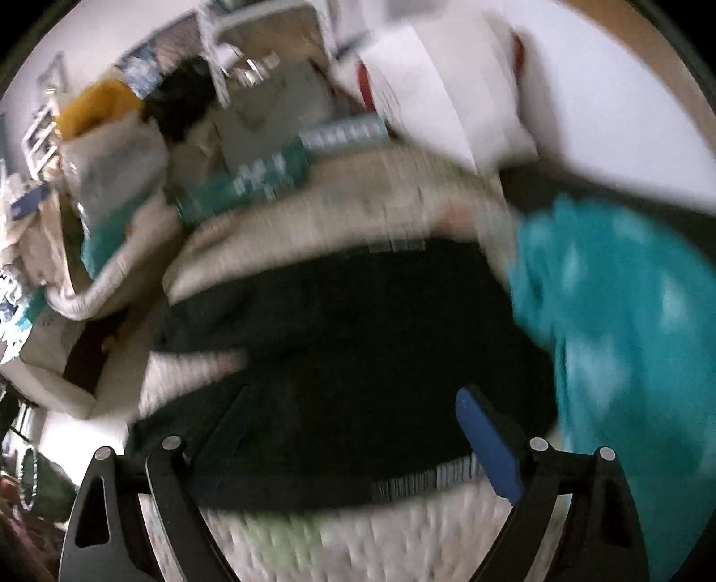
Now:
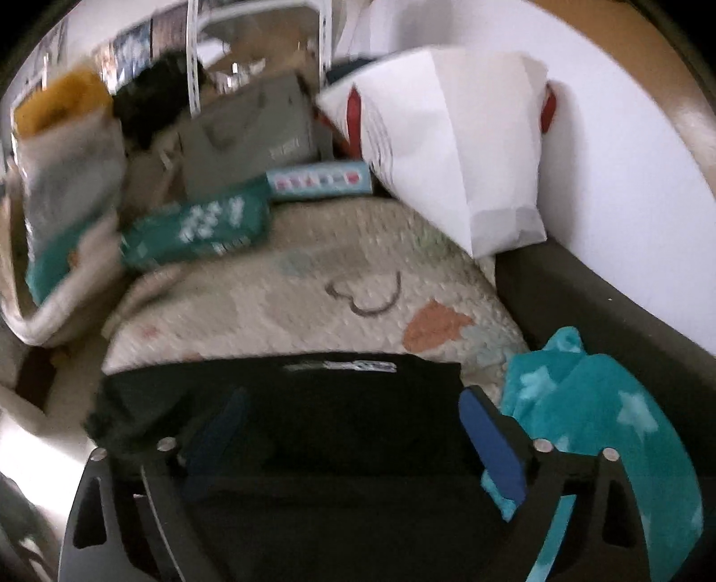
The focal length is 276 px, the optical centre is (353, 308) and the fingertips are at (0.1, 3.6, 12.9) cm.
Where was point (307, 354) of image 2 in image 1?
[351, 249]
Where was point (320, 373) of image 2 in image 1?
[363, 254]
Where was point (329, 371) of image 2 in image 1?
[370, 255]
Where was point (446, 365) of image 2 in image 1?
[466, 243]
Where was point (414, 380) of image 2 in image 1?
[441, 253]
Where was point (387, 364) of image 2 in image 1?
[418, 244]
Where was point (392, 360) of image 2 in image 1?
[422, 242]
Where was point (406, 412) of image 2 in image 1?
[436, 271]
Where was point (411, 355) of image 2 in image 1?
[437, 238]
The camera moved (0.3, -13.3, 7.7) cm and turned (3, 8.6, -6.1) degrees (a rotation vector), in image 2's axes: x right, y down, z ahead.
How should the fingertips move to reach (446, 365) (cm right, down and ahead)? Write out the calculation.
Match in image 1: (466, 243)
Lens distortion: too large to triangulate
Depth by eye ≈ 29.5 cm
Right of the camera ≈ 10.5 cm
Down from the camera ≈ 6.4 cm
From the fingertips = (right, down, depth) - fingertips = (10.5, 6.4, 29.5) - (0.1, 3.6, 12.9) = (10.4, 2.8, 16.6) cm
Between the fingers? no
